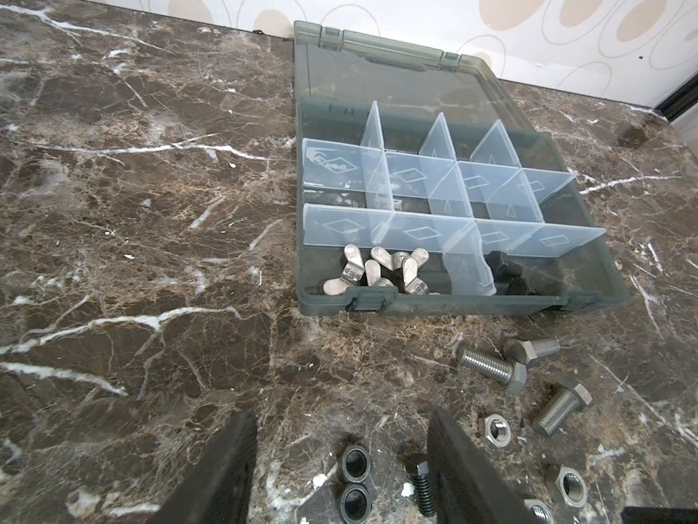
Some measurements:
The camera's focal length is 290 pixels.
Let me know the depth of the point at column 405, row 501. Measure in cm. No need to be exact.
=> 21cm.
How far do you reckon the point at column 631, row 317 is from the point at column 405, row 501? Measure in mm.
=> 310mm.
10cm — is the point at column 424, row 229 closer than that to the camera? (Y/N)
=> N.
